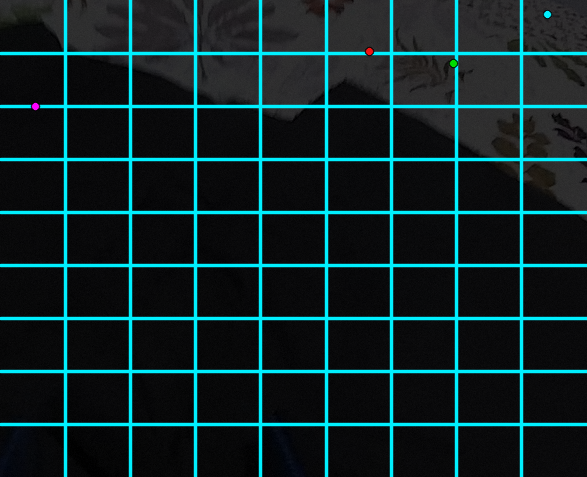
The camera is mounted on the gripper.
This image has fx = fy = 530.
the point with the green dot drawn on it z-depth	42 centimeters.
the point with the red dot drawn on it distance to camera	42 centimeters.
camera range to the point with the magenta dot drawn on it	26 centimeters.
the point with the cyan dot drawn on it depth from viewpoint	56 centimeters.
